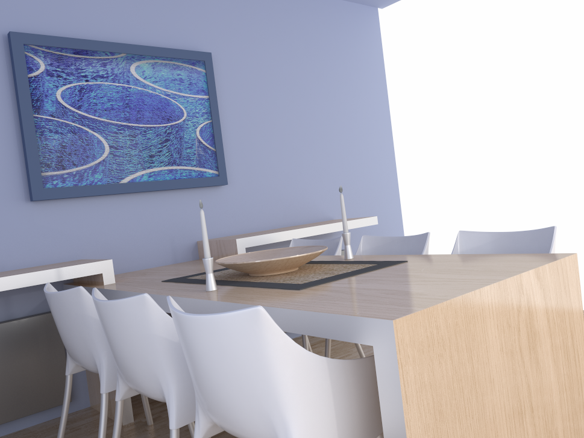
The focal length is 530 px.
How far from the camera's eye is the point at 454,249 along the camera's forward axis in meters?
2.42

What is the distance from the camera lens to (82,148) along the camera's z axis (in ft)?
9.94

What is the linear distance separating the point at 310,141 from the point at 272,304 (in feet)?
9.30

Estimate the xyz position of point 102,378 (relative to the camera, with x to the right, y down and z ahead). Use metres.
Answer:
(-0.74, 0.62, 2.08)

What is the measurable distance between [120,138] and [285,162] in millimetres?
1334

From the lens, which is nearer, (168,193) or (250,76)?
(168,193)

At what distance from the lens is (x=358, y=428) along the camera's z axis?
52.5 inches

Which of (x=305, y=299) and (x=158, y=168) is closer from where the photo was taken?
(x=305, y=299)

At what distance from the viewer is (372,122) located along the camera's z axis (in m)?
4.77

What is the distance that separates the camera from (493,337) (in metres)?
1.47

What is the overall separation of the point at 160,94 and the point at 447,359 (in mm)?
2628

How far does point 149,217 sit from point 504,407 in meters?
2.44

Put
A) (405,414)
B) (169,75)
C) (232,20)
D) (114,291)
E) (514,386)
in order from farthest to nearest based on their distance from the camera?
(232,20), (169,75), (114,291), (514,386), (405,414)

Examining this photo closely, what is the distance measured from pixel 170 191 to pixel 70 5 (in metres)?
1.23

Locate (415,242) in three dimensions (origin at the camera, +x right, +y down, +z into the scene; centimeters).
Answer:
(62, 12, 269)

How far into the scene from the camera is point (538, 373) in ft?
5.32

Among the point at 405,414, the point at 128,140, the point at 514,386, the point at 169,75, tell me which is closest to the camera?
the point at 405,414

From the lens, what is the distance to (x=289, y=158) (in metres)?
4.12

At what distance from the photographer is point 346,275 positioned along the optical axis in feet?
6.47

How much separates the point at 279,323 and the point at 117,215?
6.55ft

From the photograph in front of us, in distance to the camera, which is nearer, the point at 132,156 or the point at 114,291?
the point at 114,291

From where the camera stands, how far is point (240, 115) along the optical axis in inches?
151

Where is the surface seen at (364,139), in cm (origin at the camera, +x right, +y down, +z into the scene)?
(63, -70, 469)
